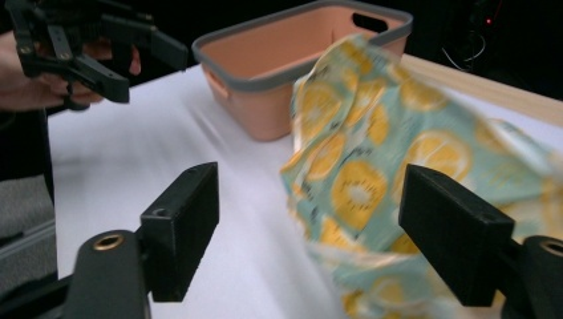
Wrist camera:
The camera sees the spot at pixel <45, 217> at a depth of 44.8 inches.
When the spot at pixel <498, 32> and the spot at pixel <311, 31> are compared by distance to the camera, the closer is the spot at pixel <311, 31>.
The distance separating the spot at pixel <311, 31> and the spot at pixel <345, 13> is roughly 2.6 inches.
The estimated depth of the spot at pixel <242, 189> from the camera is 12.1 inches.
